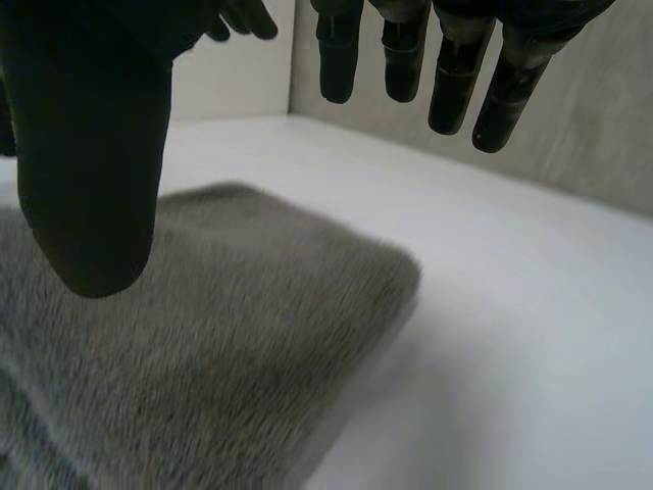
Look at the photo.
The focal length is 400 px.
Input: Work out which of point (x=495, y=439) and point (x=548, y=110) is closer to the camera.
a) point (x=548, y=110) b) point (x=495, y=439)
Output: b) point (x=495, y=439)
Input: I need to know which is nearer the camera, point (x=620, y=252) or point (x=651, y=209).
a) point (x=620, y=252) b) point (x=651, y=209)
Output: a) point (x=620, y=252)
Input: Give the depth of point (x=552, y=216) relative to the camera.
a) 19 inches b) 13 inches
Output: a) 19 inches
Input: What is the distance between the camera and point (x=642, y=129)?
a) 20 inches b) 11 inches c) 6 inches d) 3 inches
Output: a) 20 inches
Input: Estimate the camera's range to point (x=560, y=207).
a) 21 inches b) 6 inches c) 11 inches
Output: a) 21 inches
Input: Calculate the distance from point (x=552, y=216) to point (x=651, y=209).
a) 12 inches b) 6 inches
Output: b) 6 inches
